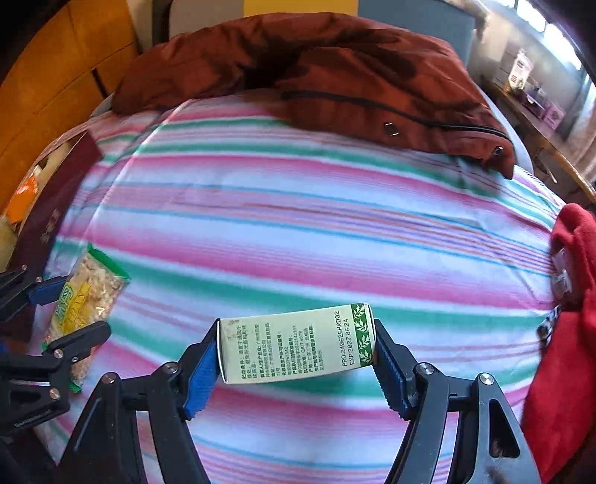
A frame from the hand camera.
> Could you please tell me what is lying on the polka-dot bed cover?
The cover is actually striped rather than polka-dot, and a small carton, a clear packet and some clothing can be seen on it.
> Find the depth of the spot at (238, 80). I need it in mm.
224 mm or so.
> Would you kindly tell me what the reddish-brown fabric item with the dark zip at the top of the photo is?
It looks like a folded jacket or similar zipped garment.
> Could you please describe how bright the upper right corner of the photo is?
It has very bright, washed-out patches of light, apparently coming from a window.
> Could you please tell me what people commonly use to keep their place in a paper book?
A bookmark.
